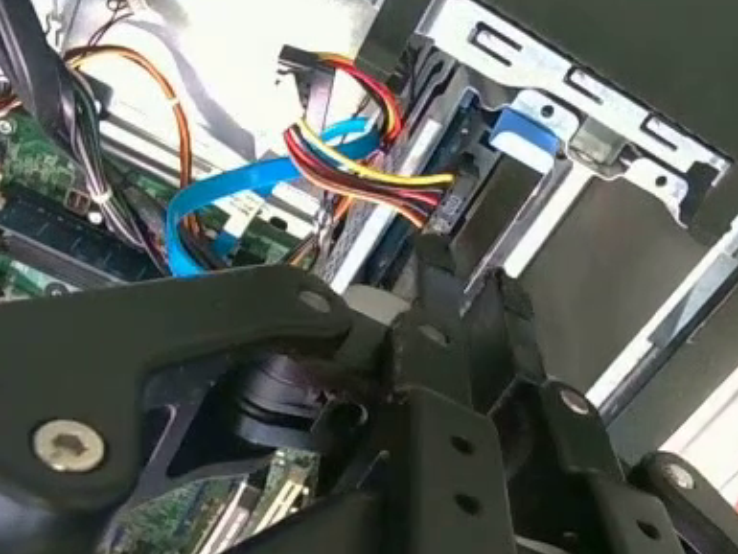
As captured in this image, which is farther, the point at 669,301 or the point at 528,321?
the point at 669,301

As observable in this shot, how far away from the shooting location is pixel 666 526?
0.297ft

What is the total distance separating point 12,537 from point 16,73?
20.3 cm

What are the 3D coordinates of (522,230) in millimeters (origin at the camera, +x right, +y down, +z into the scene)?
(43, -13, 211)

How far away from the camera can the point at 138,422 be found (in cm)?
7.5

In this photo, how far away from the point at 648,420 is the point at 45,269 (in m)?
0.28

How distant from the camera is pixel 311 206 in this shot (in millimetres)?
370

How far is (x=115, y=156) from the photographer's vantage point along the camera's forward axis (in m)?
0.36

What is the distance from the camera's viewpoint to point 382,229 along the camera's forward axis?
0.22m

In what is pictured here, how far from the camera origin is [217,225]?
0.32 m

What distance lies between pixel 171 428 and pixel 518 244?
137 millimetres

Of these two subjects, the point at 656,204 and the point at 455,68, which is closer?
the point at 455,68

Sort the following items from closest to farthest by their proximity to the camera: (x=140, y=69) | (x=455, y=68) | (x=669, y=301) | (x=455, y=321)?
1. (x=455, y=321)
2. (x=669, y=301)
3. (x=455, y=68)
4. (x=140, y=69)

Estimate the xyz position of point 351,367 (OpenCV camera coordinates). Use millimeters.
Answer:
(-2, 13, 109)

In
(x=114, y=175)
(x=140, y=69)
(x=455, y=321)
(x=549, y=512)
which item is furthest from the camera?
(x=140, y=69)

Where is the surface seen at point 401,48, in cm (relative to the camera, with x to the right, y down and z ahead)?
(0.7, -5.1, 17.4)

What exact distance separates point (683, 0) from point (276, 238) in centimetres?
24.3

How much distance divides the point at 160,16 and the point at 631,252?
0.723 ft

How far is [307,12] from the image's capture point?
33.5 centimetres

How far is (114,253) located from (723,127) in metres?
0.27

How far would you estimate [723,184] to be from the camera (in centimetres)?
18.5

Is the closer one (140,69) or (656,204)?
(656,204)

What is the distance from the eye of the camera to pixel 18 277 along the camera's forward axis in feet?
1.26
